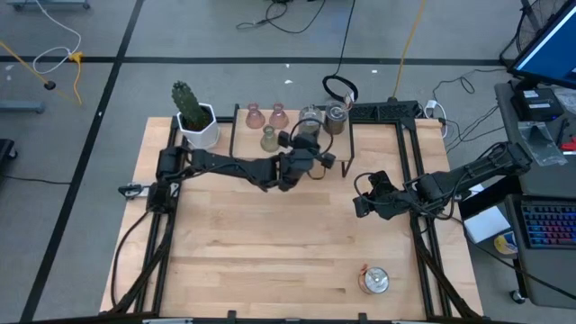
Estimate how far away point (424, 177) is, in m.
0.70
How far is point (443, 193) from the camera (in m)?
0.68
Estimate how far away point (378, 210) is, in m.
0.81
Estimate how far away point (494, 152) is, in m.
0.70
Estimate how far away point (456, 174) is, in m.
0.70
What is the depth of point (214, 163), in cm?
71.0
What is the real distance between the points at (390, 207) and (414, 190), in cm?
7.8
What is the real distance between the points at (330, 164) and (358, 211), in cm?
15.1
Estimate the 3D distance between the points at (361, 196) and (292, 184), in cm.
19.0
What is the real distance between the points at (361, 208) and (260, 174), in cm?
28.4
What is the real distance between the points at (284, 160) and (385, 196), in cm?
26.3
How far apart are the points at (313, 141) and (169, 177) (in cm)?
37.7
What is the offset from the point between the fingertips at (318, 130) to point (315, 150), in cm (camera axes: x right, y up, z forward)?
-1.5, -6.7, -6.5
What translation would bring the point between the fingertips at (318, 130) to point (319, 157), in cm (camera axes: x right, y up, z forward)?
-0.3, -8.5, -5.4
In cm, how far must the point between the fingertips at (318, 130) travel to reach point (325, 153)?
10.8
